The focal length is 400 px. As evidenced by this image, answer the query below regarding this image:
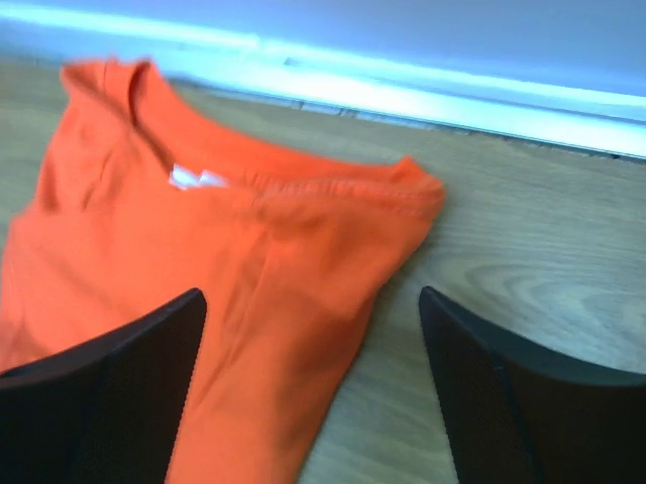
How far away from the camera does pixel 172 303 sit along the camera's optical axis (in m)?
0.13

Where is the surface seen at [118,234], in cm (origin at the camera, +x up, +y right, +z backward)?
(0.6, -11.9, -22.6)

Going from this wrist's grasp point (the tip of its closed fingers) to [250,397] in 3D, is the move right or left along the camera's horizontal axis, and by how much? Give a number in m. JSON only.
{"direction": "left", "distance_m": 0.029}

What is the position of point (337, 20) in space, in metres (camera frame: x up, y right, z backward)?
(0.106, 0.006, -0.186)

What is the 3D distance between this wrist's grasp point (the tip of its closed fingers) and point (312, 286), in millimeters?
30

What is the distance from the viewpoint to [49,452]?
0.07 meters

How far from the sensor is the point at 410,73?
0.19 metres

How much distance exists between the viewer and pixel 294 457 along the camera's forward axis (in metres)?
0.18

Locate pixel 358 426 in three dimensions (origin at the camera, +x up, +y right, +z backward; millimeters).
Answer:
(-84, 15, -183)

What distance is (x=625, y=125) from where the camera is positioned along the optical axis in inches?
6.26

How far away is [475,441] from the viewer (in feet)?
0.31

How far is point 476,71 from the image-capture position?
0.18m

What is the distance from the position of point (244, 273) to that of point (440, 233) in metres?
0.10

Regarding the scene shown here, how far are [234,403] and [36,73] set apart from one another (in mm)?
264

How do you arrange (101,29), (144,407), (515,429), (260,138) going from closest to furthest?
(515,429) → (144,407) → (260,138) → (101,29)

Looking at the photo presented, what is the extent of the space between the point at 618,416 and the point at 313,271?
0.14 meters

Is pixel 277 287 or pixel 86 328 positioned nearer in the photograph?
pixel 277 287

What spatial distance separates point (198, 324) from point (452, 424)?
8.9 cm

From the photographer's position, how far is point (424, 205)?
0.17 meters

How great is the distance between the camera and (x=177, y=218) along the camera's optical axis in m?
0.22

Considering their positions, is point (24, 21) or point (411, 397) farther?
point (24, 21)

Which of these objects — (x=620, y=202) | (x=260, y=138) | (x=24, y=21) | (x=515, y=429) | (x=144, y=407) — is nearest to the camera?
(x=515, y=429)

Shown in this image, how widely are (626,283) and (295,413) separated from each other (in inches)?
5.88

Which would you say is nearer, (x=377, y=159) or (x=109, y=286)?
(x=377, y=159)

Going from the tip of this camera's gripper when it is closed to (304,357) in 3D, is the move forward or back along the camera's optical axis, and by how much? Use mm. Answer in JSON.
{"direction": "forward", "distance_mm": 31}

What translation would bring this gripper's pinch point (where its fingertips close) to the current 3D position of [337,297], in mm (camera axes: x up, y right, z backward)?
(-4, 11, -26)

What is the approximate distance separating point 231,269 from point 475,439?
0.14 metres
